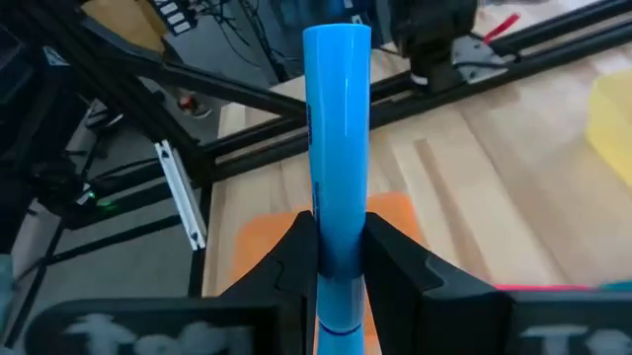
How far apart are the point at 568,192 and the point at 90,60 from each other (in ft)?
1.641

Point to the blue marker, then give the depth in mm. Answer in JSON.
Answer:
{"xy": [336, 148], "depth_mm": 86}

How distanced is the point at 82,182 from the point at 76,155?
2.438 metres

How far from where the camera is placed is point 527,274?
0.286m

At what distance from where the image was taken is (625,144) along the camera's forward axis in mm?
294

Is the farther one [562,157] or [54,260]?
[54,260]

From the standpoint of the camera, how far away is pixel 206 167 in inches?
18.85

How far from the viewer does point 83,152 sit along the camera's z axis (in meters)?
2.470

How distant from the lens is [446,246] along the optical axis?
326 mm

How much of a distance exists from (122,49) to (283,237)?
341mm

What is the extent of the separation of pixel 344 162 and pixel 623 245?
0.327 metres

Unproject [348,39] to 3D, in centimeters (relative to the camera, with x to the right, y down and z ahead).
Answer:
(0.9, -3.3, 7.8)

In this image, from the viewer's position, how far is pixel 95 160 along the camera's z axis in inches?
93.84

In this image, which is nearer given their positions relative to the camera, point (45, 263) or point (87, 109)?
point (45, 263)

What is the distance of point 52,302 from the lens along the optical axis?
1625 mm

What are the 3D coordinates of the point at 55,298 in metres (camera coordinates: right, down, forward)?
(-1.322, 0.634, 1.631)

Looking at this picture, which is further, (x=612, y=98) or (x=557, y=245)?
(x=612, y=98)

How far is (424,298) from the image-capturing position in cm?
6.0
